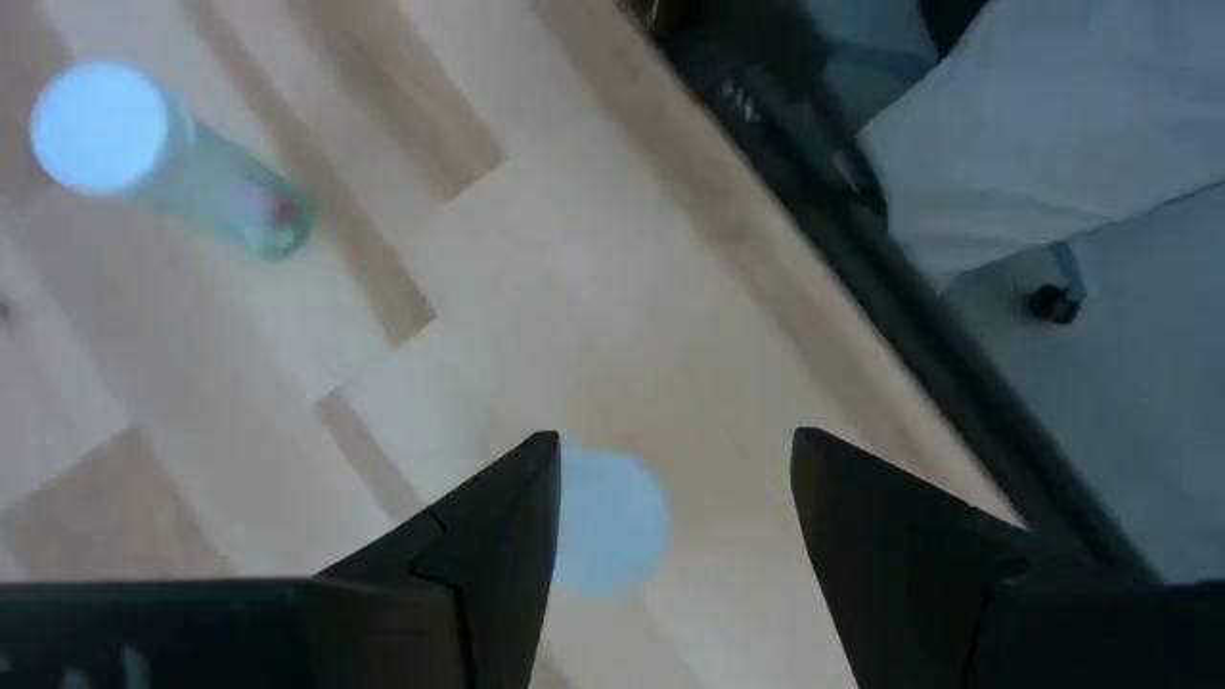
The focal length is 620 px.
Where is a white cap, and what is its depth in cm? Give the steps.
Location: (104, 121)
Edges: (77, 191), (127, 66)
Size in the image = √((127 - 77)² + (191 - 66)²) = 135 px
Actual size ≈ 2.6 cm
Distance = focal length × actual size / size in the image = 620 × 2.6 / 135 = 11.9 cm
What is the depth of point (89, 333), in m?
0.177
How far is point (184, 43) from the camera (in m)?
0.183
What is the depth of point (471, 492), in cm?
7.9
